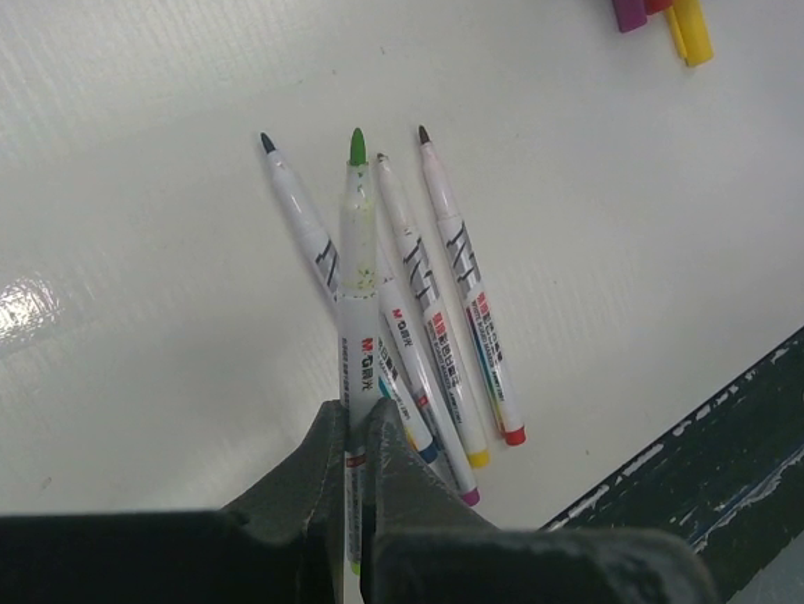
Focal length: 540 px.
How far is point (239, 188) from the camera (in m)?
0.181
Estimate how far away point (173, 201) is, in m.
0.173
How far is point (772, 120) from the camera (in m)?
0.294
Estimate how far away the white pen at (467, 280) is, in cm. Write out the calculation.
Physical size ≈ 13.4 cm
Endpoints: (422, 126), (516, 444)
Size in pixels = √((516 − 422)² + (444 − 126)²) = 332 px
Distance = focal length × physical size / size in pixels = 540 × 13.4 / 332 = 21.8 cm
